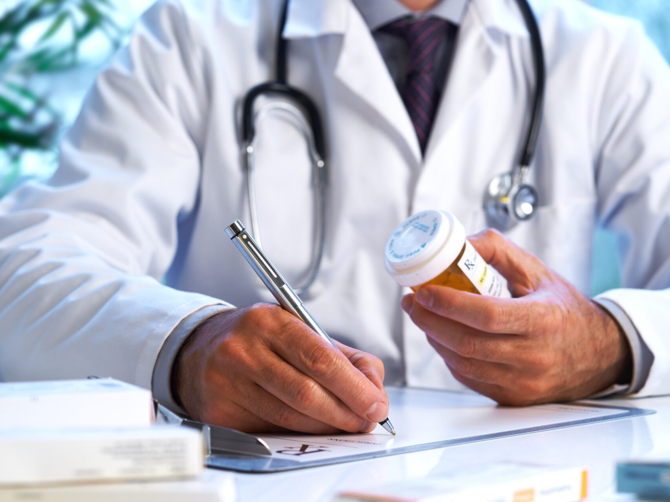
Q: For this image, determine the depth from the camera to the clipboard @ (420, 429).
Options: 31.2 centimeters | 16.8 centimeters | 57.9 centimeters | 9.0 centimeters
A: 57.9 centimeters
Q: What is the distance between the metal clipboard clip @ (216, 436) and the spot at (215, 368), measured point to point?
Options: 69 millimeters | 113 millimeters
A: 69 millimeters
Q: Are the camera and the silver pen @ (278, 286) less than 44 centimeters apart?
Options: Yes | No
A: No
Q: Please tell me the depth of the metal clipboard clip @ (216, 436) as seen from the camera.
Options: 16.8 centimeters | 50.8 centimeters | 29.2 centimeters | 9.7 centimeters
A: 50.8 centimeters
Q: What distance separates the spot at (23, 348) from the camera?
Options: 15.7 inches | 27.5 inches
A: 27.5 inches
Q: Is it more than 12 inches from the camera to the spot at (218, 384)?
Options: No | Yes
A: Yes
